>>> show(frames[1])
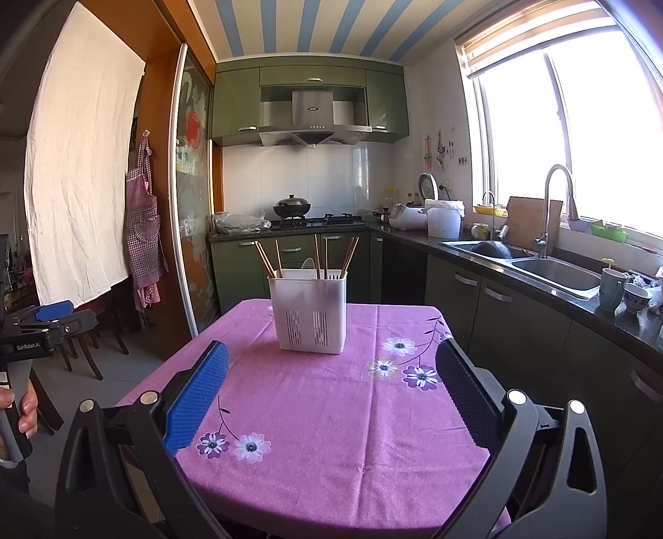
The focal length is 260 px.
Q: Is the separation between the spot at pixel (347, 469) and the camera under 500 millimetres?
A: yes
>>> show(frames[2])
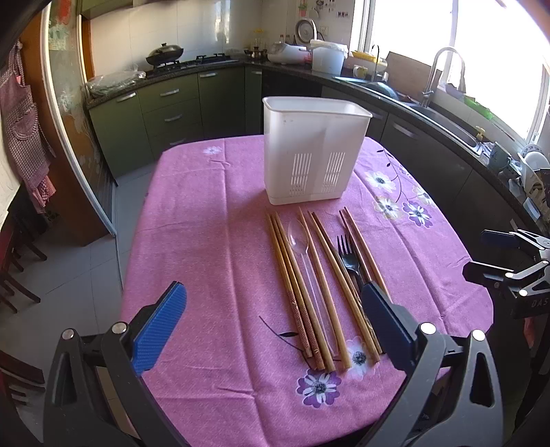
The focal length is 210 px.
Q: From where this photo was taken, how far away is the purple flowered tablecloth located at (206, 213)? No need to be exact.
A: 318 millimetres
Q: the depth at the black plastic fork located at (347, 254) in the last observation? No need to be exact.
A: 277 millimetres
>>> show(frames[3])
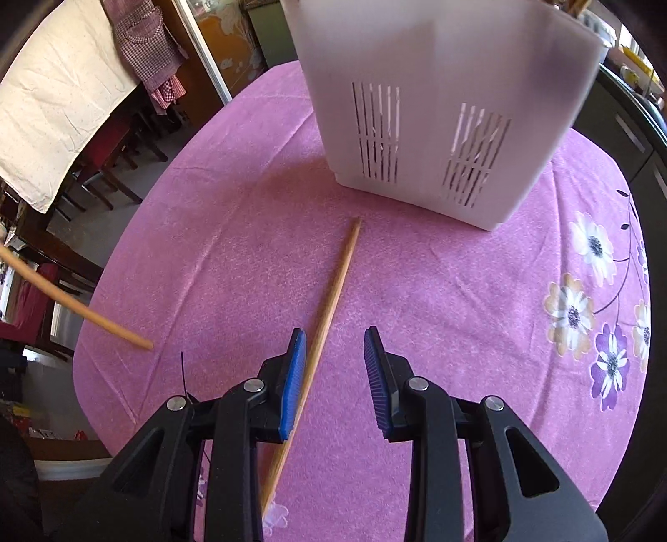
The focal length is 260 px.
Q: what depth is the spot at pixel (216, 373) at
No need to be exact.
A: 154 millimetres
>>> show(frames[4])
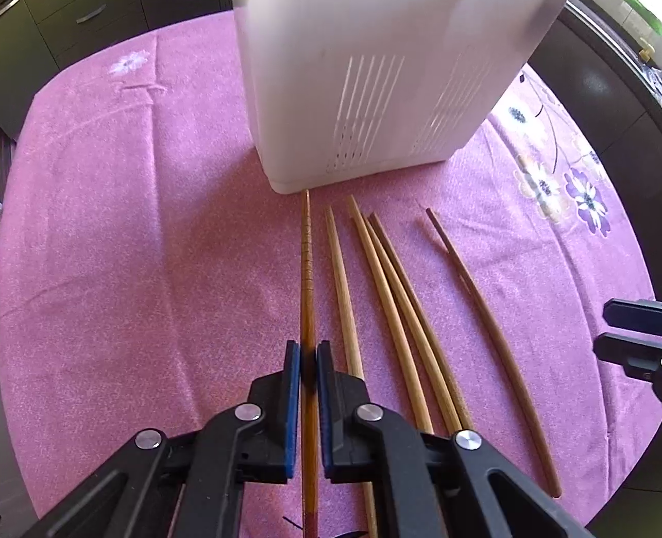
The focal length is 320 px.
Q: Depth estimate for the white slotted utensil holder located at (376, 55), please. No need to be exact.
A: 94 millimetres
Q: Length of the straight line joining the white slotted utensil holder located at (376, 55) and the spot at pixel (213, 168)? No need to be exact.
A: 124 millimetres
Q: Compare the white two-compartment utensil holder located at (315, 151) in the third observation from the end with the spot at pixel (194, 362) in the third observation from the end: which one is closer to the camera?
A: the spot at pixel (194, 362) in the third observation from the end
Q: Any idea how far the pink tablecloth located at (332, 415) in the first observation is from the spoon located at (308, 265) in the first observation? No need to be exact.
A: 281 millimetres
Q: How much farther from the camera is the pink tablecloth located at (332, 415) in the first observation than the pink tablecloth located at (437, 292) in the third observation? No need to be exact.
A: 182 millimetres
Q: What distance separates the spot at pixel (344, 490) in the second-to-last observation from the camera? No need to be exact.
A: 115 millimetres
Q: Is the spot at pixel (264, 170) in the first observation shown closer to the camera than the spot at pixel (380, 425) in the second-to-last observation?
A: no
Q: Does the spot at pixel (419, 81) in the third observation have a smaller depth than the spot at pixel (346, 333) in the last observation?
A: yes
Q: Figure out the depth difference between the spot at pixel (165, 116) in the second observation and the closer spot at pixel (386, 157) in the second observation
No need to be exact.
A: 849 millimetres
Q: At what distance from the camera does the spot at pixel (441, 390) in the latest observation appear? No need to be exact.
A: 152 millimetres
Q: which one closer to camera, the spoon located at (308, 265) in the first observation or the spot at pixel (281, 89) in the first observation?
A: the spoon located at (308, 265) in the first observation
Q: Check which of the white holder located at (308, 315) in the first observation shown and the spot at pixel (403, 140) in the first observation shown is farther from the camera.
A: the spot at pixel (403, 140) in the first observation shown
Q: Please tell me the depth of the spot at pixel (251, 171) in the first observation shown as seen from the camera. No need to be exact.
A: 2234 millimetres
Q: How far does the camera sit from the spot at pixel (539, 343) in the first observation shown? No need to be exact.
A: 516 millimetres
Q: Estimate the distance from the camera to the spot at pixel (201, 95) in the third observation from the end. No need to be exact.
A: 1370 millimetres
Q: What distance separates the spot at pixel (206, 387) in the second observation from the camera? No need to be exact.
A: 162 millimetres
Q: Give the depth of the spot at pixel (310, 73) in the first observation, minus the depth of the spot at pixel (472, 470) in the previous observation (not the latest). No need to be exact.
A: 1657 millimetres
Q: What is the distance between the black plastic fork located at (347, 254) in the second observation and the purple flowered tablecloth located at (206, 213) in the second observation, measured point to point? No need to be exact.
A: 218 millimetres
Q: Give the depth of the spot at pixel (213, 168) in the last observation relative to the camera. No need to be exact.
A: 179 millimetres
